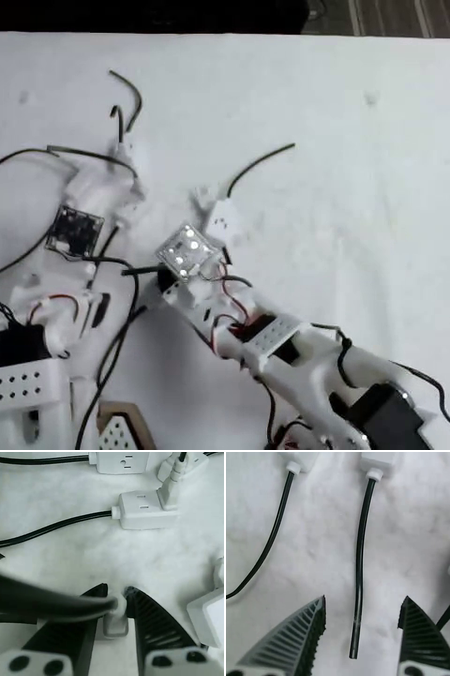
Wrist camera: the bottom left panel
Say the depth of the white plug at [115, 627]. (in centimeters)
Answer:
12.0cm
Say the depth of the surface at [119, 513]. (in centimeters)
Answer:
17.6cm
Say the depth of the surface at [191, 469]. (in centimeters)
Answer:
19.2cm
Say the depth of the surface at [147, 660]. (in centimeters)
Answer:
7.9cm
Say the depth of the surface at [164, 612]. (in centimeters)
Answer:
11.0cm
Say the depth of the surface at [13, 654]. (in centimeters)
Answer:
7.8cm
